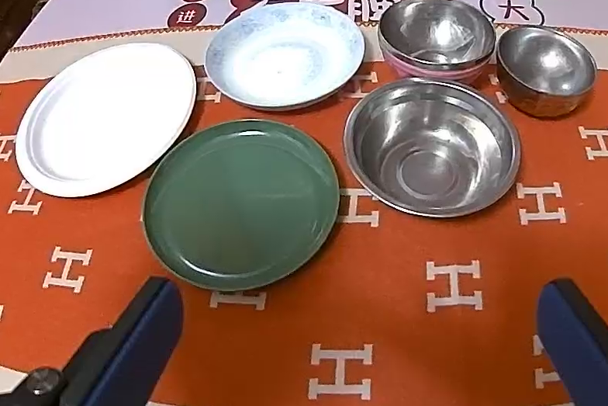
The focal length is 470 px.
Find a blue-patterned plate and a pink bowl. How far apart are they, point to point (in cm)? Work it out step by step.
Blue-patterned plate: pixel (285, 54), depth ≈ 54.2 cm
Pink bowl: pixel (436, 37), depth ≈ 50.1 cm
Difference across the image ≈ 17.1 cm
Depth difference = 54.2 − 50.1 = 4.1 cm
Total distance = √(difference across the image² + depth difference²) = √(17.1² + 4.1²) = 17.6 cm
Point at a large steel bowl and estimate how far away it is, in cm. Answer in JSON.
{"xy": [431, 147], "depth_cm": 45.2}
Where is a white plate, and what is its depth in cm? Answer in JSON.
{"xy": [106, 117], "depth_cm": 48.2}
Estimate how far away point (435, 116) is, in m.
0.45
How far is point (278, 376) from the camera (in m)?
0.32
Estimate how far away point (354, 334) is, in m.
0.34
